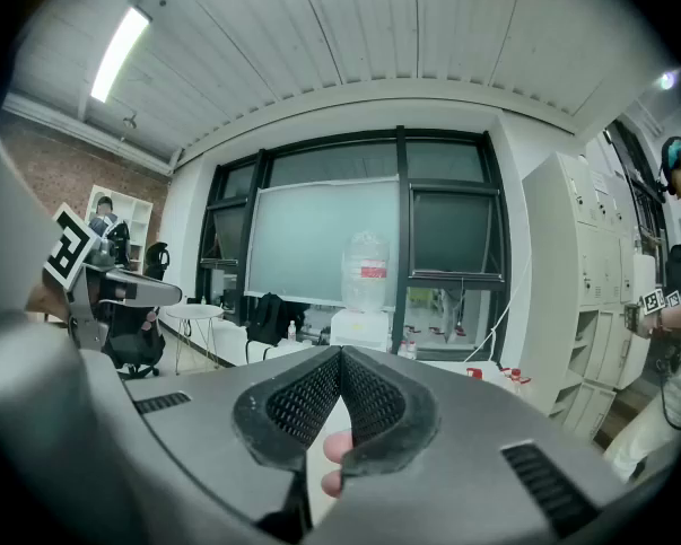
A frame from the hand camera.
Q1. depth of the dispenser at (360, 327)
A1. It's roughly 0.85 m from the lens.

Q2. I'm checking: pixel (478, 251) further than 0.75 m from the camera?
A2. Yes

Q3. Could you tell me how far apart the dispenser at (360, 327) and pixel (190, 333) really are?
A3. Around 2.16 m.

